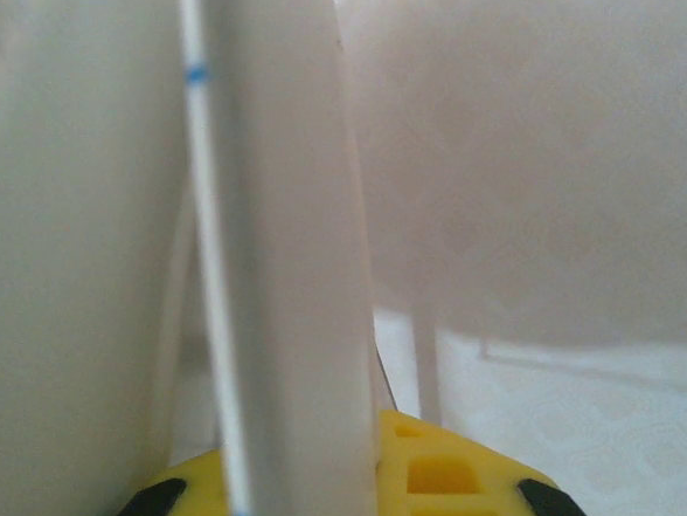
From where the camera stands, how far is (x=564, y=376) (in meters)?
0.293

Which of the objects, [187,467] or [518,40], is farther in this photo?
[518,40]

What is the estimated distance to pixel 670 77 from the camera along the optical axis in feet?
0.646

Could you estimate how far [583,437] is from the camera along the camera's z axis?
1.008 ft

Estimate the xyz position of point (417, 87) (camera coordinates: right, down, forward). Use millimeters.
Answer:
(42, -97, 259)

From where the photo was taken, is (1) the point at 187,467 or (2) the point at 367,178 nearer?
(1) the point at 187,467

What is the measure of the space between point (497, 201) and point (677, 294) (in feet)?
0.339

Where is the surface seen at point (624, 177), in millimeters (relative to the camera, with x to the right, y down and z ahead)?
(139, -40, 224)

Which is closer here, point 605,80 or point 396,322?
point 605,80

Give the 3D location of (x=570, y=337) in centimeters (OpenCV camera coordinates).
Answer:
(13.9, 4.9, 27.9)

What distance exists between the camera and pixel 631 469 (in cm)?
29.9

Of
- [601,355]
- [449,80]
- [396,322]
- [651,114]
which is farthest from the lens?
[396,322]

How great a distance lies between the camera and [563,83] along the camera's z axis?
0.721 feet

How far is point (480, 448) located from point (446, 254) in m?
0.234

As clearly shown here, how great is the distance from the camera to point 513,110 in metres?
0.237

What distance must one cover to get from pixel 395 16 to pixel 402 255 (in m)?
0.149

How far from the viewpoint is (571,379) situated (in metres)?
0.292

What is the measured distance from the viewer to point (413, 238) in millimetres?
308

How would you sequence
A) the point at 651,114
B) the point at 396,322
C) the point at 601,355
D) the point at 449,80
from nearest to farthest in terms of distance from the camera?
1. the point at 651,114
2. the point at 449,80
3. the point at 601,355
4. the point at 396,322

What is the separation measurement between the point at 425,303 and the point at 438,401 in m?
0.093

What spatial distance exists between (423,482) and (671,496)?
1.048 ft

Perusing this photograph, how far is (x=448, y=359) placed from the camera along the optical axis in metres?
0.342

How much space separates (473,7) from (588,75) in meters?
0.065
